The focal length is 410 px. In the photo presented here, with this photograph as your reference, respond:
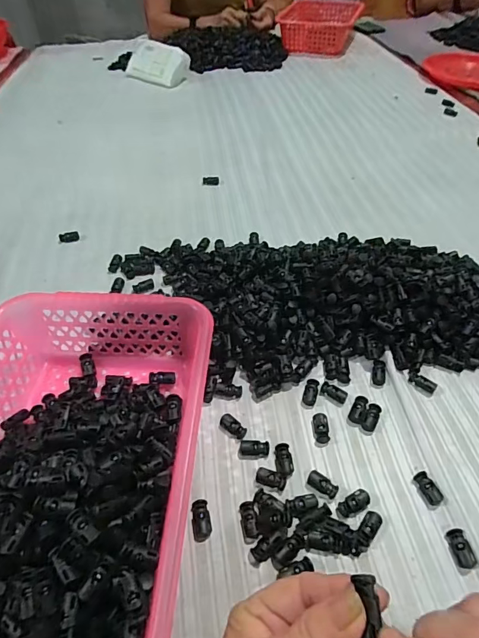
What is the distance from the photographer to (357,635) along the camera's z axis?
0.178 meters

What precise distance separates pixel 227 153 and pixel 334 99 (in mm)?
341

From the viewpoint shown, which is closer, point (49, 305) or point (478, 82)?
point (49, 305)

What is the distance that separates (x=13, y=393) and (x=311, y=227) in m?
0.437

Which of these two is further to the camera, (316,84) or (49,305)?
(316,84)

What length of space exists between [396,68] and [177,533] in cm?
114.2

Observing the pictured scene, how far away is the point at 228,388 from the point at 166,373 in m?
0.066

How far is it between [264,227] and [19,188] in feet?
1.431

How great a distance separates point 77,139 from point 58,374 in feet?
1.908

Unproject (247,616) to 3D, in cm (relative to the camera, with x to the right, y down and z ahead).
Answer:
(0.4, 15.5, 21.5)

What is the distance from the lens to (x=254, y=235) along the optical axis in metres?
0.584

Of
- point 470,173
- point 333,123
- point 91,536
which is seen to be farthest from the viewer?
point 333,123

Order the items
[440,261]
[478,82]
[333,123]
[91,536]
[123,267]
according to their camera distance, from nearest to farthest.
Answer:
[91,536], [440,261], [123,267], [333,123], [478,82]

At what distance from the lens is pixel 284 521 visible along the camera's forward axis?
329 mm

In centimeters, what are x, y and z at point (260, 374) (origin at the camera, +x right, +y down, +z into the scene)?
(2.1, 5.7, 42.6)

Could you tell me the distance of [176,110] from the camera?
2.966 feet

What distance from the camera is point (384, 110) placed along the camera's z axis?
86.8 centimetres

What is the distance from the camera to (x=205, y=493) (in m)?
0.359

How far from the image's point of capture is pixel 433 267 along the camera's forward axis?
0.486 m

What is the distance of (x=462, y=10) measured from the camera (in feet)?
4.299

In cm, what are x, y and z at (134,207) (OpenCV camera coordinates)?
(-16.6, -17.7, 65.3)

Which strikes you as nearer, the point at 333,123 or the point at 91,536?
the point at 91,536

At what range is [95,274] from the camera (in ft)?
1.794
